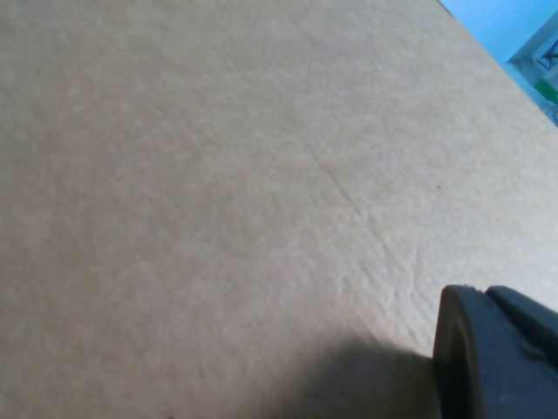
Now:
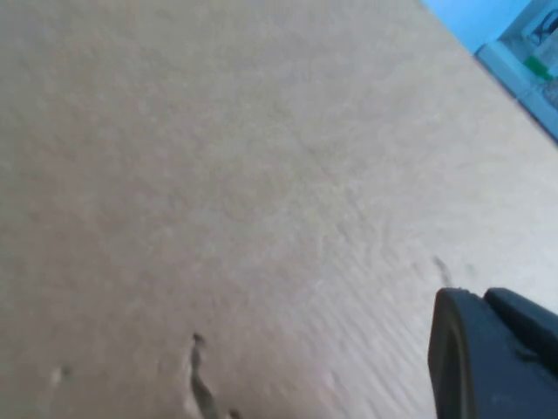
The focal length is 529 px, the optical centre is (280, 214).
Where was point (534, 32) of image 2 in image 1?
[545, 56]
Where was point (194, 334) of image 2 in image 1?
[169, 417]
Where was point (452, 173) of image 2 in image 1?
[490, 202]
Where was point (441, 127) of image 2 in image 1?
[475, 148]
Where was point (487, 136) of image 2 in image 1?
[525, 161]
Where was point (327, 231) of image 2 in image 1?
[347, 270]
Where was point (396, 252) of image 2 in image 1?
[429, 298]
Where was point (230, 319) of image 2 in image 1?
[222, 390]
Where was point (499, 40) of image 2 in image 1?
[509, 62]
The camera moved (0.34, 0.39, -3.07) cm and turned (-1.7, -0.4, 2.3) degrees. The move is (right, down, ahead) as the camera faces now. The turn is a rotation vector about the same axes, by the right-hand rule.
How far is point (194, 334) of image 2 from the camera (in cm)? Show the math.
In image 1: (169, 417)
Lens distortion: small
With the camera's turn undone = (169, 417) rotated by (1.7, 0.4, -2.3) degrees = (182, 403)
Parallax in y = 403 - 334 = 69 px
Pixels from centre = 403 - 214 = 189 px
Depth = (focal length × move down - pixels from centre × move ahead) / parallax = (529 × 0.39 - 189 × (-3.07)) / 69 = (206.31 - (-580.23)) / 69 = 786.54 / 69 = 11.4 cm
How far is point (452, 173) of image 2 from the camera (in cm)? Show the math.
In image 1: (490, 202)
Lens distortion: small
With the camera's turn undone = (490, 202) rotated by (1.7, 0.4, -2.3) degrees = (494, 178)
Parallax in x = 494 - 452 = 42 px
Pixels from centre = 494 - 280 = 214 px
Depth = (focal length × move right - pixels from centre × move ahead) / parallax = (529 × 0.34 - 214 × (-3.07)) / 42 = (179.86 - (-656.98)) / 42 = 836.84 / 42 = 19.9 cm
